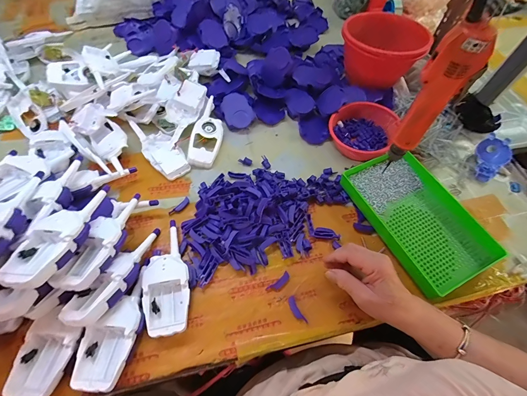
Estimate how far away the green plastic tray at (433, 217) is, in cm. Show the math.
Edge pixels: (375, 157), (470, 280)
Physical span ≈ 26.5 cm
Span in pixels = √((470 - 375)² + (280 - 157)²) = 155 px
Focal length ≈ 280 px
Distance from the camera = focal length × physical span / span in pixels = 280 × 26.5 / 155 = 47.9 cm
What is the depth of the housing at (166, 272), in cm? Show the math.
Edge pixels: (170, 221), (170, 336)
Physical span ≈ 17.0 cm
Span in pixels = 336 - 221 = 115 px
Distance from the camera = focal length × physical span / span in pixels = 280 × 17.0 / 115 = 41.4 cm
